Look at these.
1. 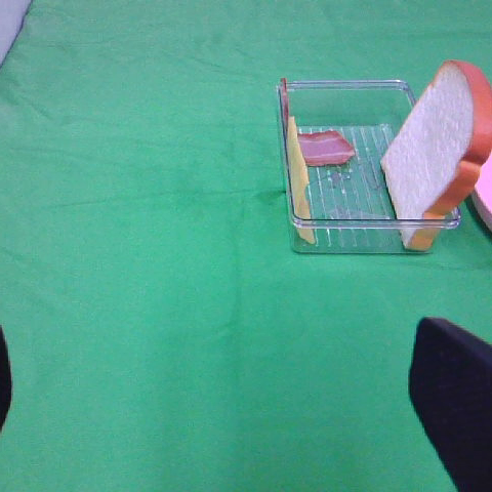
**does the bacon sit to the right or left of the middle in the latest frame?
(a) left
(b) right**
(b)

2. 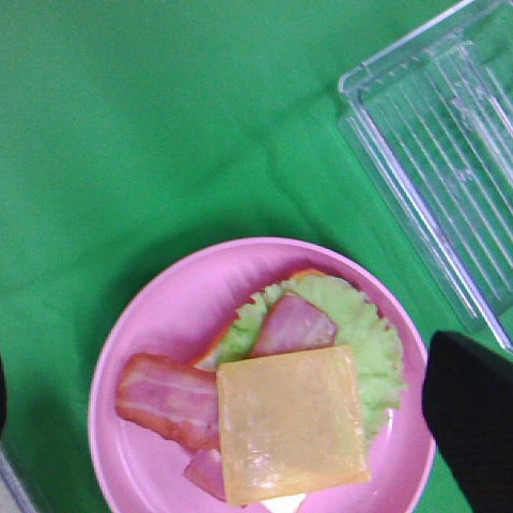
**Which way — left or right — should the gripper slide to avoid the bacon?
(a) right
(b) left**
(a)

